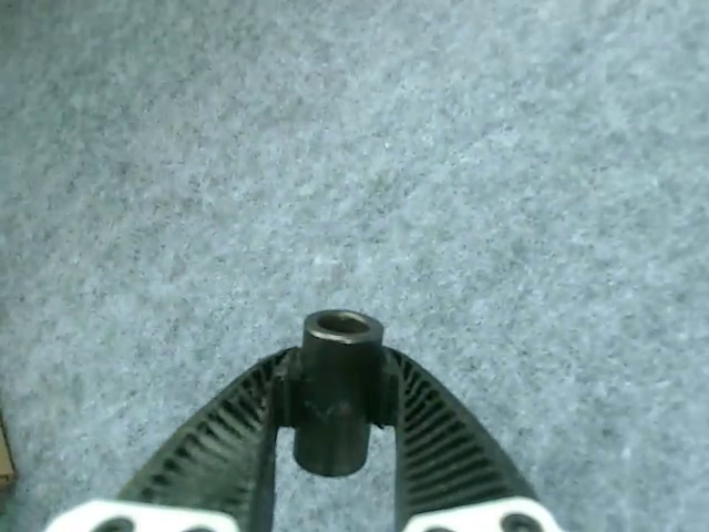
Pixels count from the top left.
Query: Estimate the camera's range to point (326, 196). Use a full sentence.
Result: From the lens, point (326, 196) is about 7.1 inches away.
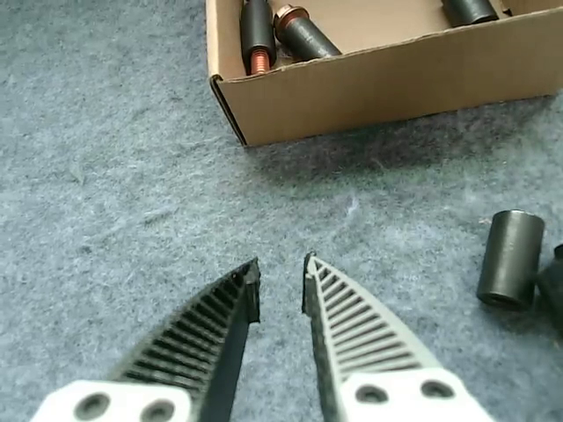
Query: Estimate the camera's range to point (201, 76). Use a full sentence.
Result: From the lens, point (201, 76) is about 8.9 inches away.
